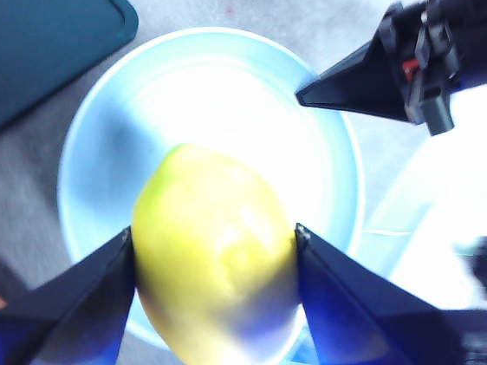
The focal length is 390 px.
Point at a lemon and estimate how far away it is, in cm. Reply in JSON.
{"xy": [214, 252], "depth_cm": 10.6}
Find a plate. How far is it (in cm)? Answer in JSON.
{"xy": [107, 140], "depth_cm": 23.8}
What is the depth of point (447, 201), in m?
0.435
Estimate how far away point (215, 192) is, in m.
0.114
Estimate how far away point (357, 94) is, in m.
0.244
